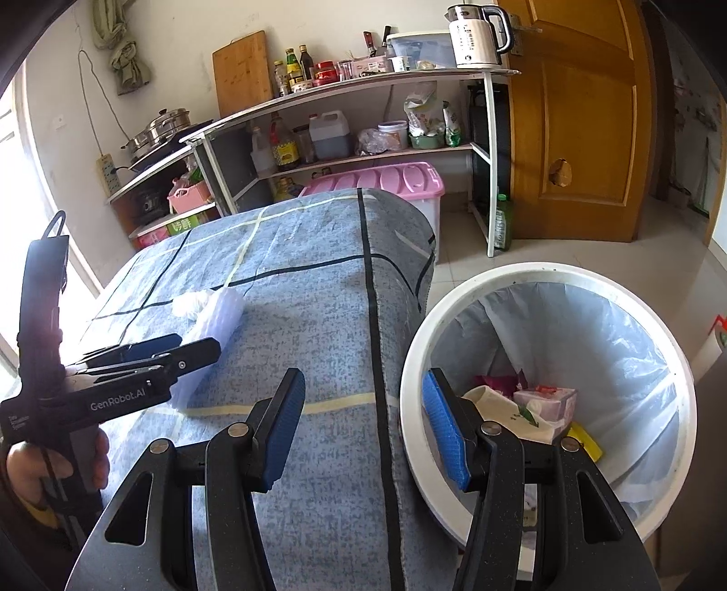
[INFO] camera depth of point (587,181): 79.6 cm
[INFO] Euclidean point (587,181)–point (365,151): 97.2 cm
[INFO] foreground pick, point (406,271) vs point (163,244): Point (406,271)
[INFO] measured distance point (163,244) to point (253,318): 39.0 cm
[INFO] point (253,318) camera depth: 23.3 cm
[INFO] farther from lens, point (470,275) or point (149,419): Point (470,275)
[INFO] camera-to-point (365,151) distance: 104.5 cm
